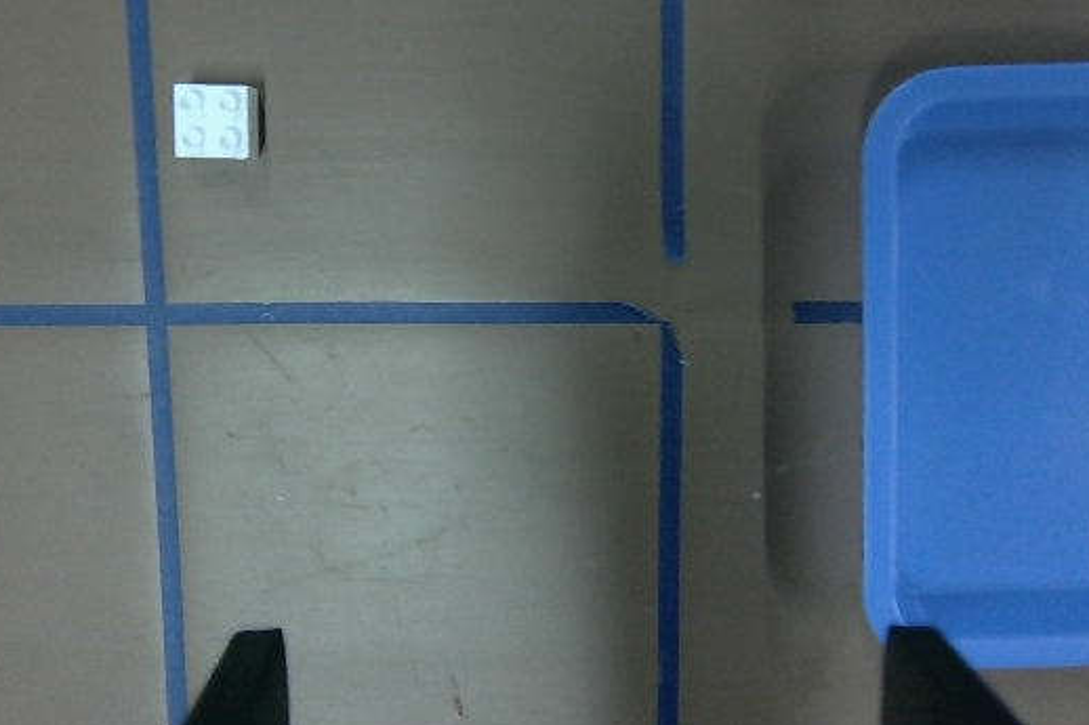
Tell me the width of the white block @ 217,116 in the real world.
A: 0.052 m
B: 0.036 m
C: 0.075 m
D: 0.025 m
B
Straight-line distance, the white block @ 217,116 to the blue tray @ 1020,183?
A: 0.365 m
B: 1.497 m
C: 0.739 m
A
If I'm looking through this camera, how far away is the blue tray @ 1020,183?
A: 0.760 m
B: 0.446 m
B
